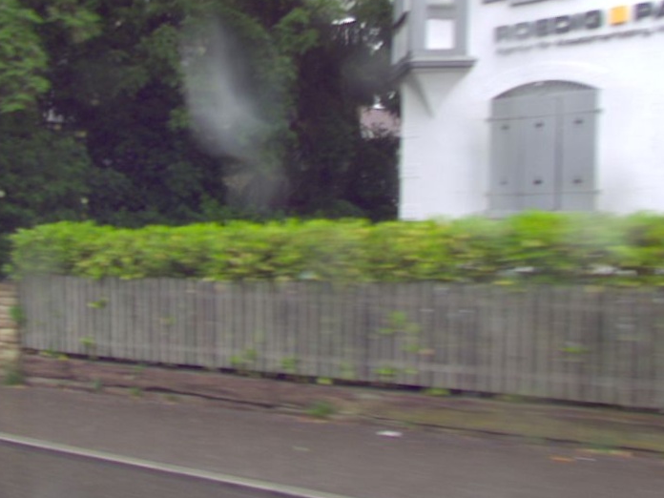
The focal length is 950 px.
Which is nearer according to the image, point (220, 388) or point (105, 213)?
point (220, 388)

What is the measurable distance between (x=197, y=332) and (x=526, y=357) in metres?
3.04

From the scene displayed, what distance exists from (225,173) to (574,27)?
7.84 m

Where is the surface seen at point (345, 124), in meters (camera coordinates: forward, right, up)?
(23.51, 0.25, 2.91)

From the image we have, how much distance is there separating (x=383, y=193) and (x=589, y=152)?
348 inches

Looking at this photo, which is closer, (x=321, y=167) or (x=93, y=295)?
(x=93, y=295)

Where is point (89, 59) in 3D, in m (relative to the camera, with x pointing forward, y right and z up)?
(20.07, -5.24, 4.01)

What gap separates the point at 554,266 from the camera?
764 centimetres

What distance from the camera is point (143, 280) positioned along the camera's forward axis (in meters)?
9.04

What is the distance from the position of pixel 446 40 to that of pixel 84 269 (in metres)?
9.12

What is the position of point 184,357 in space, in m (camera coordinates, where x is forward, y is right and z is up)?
(8.94, -1.39, -0.99)

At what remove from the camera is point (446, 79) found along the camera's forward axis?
55.3 feet

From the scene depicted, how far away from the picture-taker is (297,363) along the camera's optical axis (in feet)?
27.0

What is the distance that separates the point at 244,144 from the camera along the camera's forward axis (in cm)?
2136

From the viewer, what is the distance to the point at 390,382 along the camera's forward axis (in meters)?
7.89

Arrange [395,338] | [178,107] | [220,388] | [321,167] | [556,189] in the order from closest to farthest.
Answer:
[395,338] → [220,388] → [556,189] → [178,107] → [321,167]

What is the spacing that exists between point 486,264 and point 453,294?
32cm

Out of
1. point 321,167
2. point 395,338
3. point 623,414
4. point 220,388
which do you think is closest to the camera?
point 623,414

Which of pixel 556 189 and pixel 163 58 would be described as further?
pixel 163 58

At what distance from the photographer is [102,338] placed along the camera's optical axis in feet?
30.7

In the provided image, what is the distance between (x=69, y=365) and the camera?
954cm

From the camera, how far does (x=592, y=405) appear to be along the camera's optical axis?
7.20 metres

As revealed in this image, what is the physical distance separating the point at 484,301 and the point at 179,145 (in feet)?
41.2
